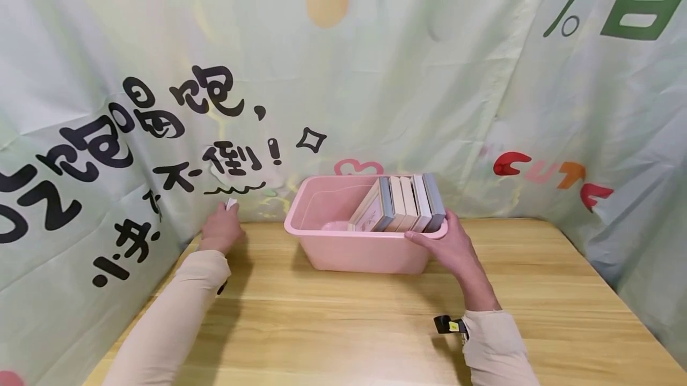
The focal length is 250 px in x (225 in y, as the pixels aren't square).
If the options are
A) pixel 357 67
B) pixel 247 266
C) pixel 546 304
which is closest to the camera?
pixel 357 67

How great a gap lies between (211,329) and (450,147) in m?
0.650

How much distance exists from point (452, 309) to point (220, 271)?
44.1cm

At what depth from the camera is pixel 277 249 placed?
679 mm

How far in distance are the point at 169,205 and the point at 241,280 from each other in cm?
28.4

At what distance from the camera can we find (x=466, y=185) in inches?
24.59

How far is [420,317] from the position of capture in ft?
1.614

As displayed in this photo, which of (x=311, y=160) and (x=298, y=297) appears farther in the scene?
(x=311, y=160)

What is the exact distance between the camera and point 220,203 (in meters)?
0.570

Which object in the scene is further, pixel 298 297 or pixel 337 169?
pixel 337 169

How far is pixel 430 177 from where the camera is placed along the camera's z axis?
0.550 m

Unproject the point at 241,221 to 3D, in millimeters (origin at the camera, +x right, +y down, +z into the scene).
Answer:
(-316, 102, 817)

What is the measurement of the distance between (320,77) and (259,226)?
51.8 centimetres

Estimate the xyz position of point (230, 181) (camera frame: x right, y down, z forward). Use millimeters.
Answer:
(-285, -34, 658)

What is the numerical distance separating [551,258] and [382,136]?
483 millimetres

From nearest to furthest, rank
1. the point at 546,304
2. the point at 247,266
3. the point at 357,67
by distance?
1. the point at 357,67
2. the point at 546,304
3. the point at 247,266

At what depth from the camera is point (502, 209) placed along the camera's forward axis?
676mm

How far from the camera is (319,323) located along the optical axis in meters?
0.504

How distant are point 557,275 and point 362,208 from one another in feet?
1.447

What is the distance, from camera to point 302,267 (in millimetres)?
628

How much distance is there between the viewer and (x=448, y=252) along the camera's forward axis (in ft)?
1.341

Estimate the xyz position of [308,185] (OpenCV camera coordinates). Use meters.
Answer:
(-0.076, -0.022, 0.628)
